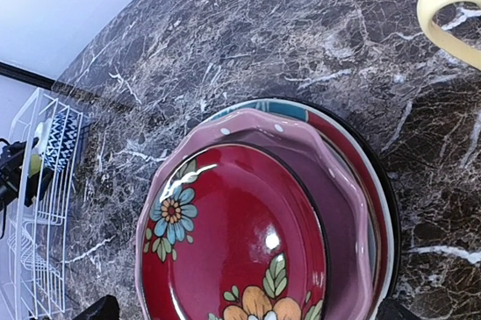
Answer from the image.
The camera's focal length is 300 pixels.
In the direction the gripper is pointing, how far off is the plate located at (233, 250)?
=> Still 8.2 cm.
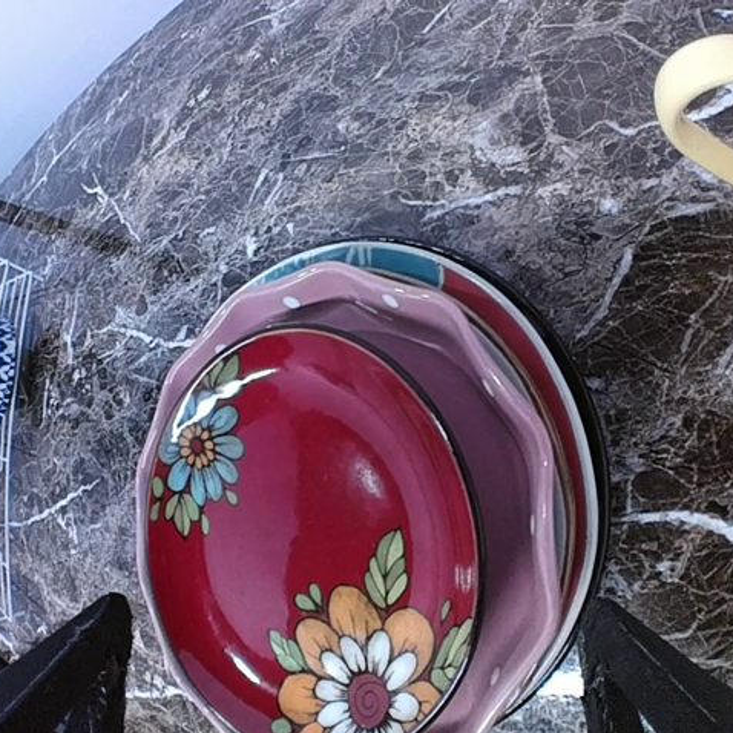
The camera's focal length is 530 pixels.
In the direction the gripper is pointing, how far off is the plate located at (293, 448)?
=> Still 9.5 cm.
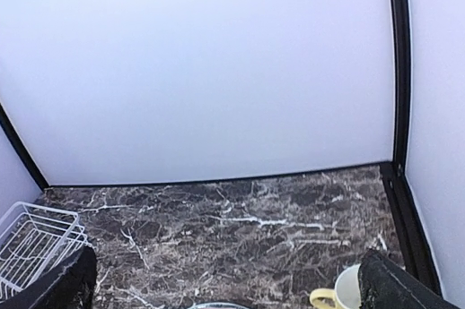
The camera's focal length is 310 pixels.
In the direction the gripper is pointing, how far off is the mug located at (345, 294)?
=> Still 16.1 cm.
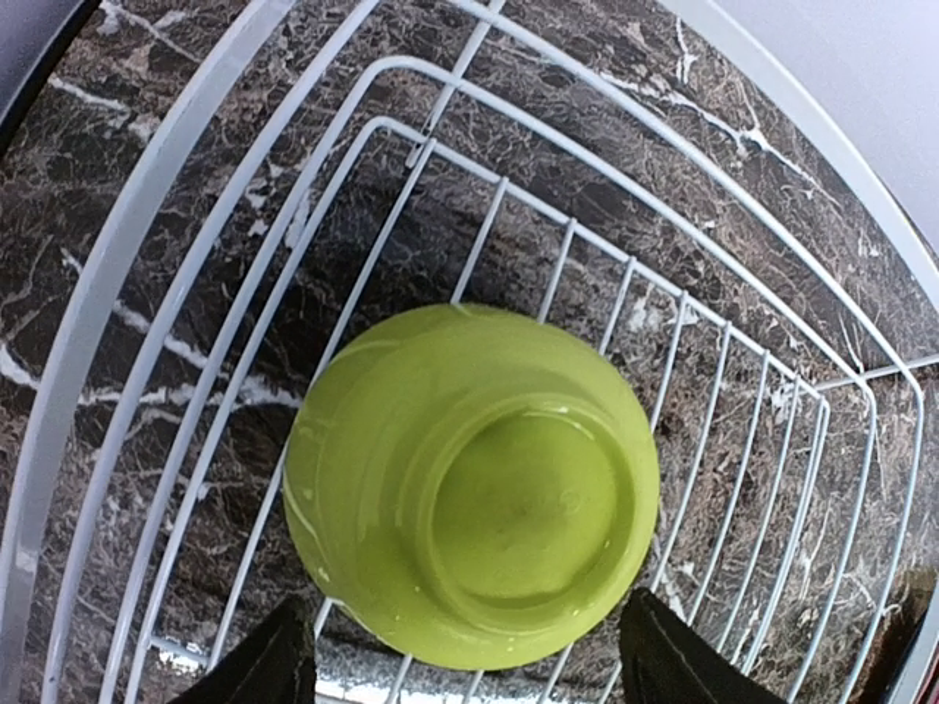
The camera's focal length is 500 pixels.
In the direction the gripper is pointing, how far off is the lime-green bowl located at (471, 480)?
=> Still 2.1 cm.
